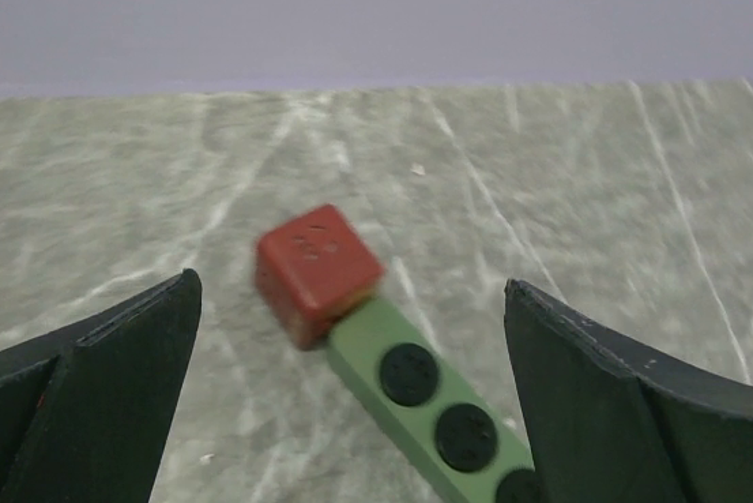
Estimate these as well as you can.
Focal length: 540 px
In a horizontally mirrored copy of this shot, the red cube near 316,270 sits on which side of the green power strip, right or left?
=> Right
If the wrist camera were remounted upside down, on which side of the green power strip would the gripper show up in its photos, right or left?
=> Right
